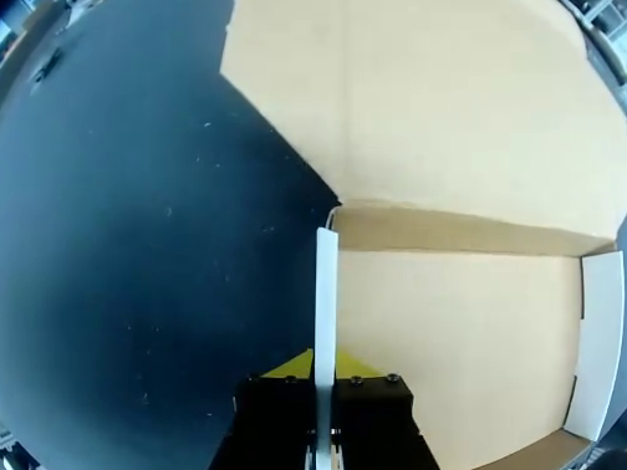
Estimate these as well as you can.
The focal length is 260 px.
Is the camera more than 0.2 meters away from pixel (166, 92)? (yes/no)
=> no
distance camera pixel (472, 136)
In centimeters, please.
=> The camera is 11.8 centimeters from pixel (472, 136).
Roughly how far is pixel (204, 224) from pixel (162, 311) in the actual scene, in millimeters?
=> approx 48 millimeters
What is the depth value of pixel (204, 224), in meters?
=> It's roughly 0.117 meters from the lens.
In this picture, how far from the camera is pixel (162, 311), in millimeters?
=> The depth is 109 millimeters.
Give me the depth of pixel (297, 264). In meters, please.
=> It's roughly 0.114 meters from the lens.
